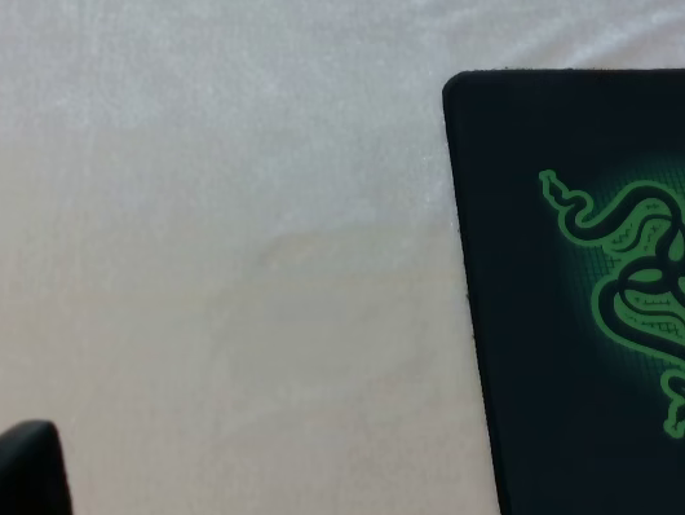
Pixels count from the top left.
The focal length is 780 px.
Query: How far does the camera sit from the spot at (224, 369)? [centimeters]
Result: 36.2 centimeters or so.
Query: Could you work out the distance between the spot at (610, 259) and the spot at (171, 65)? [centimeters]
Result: 26.5 centimeters
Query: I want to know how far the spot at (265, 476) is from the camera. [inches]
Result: Close to 13.3 inches.
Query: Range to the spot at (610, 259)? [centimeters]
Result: I'd say 39.4 centimeters.
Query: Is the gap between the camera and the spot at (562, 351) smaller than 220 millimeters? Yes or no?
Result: no
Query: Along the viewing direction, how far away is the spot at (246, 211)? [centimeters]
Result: Around 40.7 centimeters.
